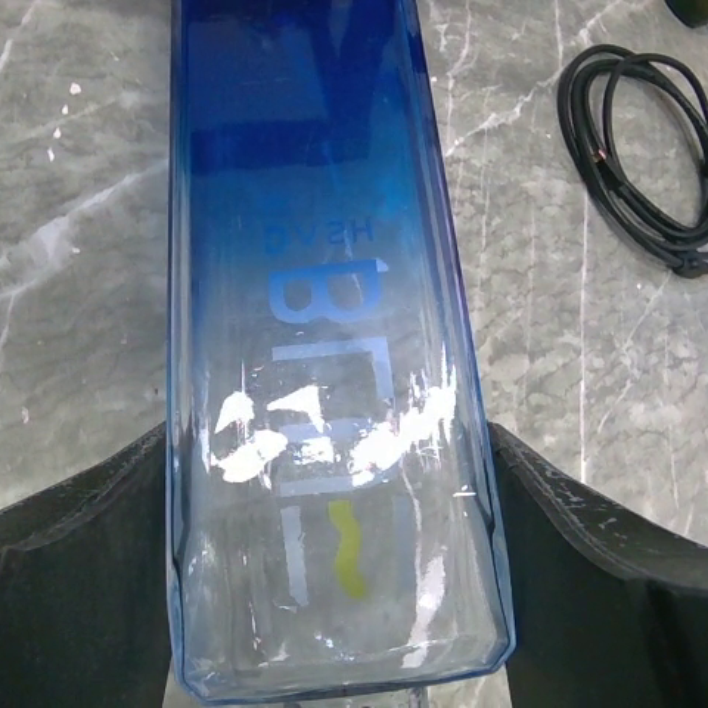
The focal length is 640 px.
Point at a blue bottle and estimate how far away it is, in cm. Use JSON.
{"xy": [337, 542], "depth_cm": 11.4}
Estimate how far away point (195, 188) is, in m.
0.14
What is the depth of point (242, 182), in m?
0.14
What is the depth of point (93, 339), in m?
0.21
